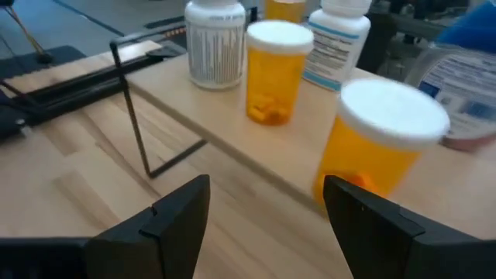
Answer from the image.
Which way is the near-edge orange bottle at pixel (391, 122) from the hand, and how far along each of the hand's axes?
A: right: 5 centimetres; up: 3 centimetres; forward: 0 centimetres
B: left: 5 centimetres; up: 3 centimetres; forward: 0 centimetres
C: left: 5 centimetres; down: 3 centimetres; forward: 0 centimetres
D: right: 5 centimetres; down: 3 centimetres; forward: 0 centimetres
A

